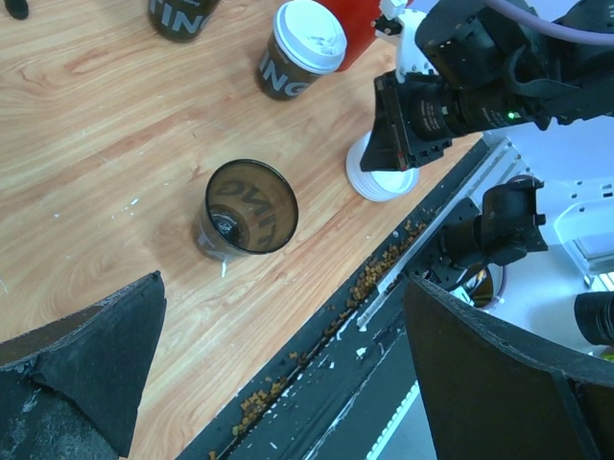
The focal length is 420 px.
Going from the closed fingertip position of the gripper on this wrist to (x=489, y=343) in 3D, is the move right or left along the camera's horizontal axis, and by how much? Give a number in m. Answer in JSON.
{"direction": "right", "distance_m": 0.048}

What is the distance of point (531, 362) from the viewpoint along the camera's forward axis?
0.255 feet

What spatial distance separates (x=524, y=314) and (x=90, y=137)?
0.658 m

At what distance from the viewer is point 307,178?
524mm

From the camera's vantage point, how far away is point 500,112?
1.142ft

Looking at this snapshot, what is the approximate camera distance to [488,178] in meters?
0.731

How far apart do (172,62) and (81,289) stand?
277 mm

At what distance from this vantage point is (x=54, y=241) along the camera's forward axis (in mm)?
356

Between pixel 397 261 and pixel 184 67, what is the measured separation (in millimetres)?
364

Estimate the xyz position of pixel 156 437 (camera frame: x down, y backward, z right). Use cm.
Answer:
(18.2, -35.3, -13.2)

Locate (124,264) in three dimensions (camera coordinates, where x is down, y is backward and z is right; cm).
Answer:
(3.3, -38.1, -17.2)

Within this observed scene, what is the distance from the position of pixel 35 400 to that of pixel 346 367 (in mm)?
433

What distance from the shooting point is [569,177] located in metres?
0.769

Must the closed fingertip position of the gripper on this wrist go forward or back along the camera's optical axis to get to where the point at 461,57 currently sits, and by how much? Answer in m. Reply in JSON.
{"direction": "forward", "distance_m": 0.164}

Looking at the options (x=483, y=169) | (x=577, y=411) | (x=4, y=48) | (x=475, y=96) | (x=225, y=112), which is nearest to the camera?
(x=577, y=411)

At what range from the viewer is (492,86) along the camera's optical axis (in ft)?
1.113

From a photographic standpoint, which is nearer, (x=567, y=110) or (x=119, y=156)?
(x=567, y=110)

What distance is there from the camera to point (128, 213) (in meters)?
0.397

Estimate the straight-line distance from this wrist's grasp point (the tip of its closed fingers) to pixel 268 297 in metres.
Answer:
0.305

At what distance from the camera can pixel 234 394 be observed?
15.70 inches

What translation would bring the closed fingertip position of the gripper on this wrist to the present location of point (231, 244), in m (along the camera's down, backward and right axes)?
(-0.007, -0.193, -0.054)

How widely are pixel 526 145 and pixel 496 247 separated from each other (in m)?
0.375

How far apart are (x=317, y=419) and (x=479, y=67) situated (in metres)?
0.362

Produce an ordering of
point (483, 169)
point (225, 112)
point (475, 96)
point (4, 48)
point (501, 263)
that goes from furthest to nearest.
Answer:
point (483, 169), point (501, 263), point (225, 112), point (4, 48), point (475, 96)

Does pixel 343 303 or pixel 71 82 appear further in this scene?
pixel 343 303

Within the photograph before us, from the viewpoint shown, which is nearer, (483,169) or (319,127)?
(319,127)

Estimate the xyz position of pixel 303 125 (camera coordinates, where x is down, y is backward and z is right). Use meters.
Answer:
(-0.138, -0.546, -0.005)
